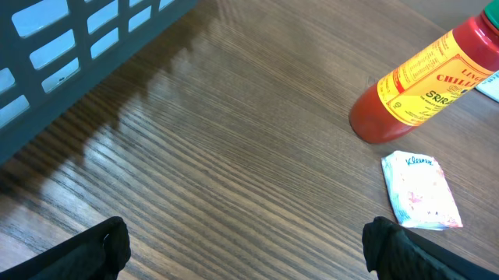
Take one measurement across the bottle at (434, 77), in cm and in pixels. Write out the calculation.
Actual size ≈ 5.2 cm
Opposite edges: (417, 53), (452, 102)
Size in the image = √((452 − 417)² + (102 − 53)²) = 60 px
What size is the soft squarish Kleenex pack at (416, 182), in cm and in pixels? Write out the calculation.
Actual size ≈ 7.5 cm
Opposite edges: (407, 152), (431, 229)
Size in the image = √((431 − 407)² + (229 − 152)²) = 81 px
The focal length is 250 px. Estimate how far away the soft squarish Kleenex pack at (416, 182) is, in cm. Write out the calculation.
Depth = focal length × actual size / size in the image = 250 × 7.5 / 81 = 23.1 cm
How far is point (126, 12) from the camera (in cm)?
16.8
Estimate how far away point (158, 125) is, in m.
0.211
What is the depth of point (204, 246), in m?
0.180
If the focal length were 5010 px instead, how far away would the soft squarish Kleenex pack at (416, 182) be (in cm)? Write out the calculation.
Depth = focal length × actual size / size in the image = 5010 × 7.5 / 81 = 463.9 cm
